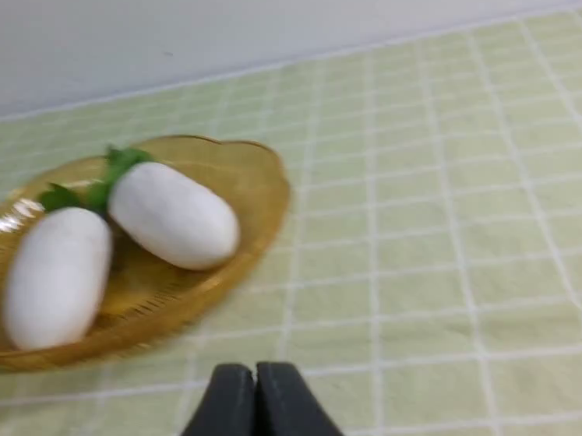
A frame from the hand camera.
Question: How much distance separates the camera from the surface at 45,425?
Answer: 35.6 cm

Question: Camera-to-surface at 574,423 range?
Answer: 29.8 cm

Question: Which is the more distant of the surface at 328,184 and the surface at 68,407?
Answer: the surface at 328,184

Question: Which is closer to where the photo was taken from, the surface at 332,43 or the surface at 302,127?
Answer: the surface at 302,127

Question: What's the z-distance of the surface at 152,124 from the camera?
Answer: 70.3 cm

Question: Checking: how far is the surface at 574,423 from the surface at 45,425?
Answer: 24.9 cm

